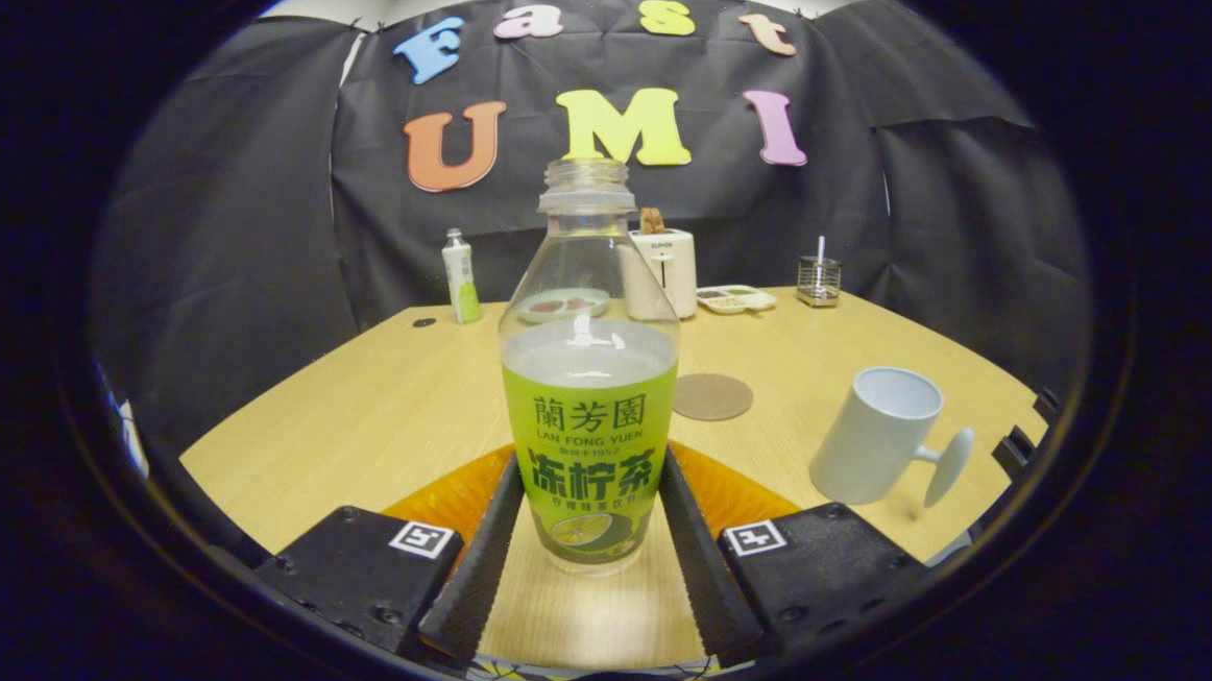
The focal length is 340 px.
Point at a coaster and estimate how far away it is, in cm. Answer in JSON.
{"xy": [712, 397], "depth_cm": 30.8}
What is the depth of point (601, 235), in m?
0.097
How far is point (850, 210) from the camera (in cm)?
74.0
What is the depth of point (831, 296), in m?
0.555
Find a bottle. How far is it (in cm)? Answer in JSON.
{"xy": [587, 340], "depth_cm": 9.0}
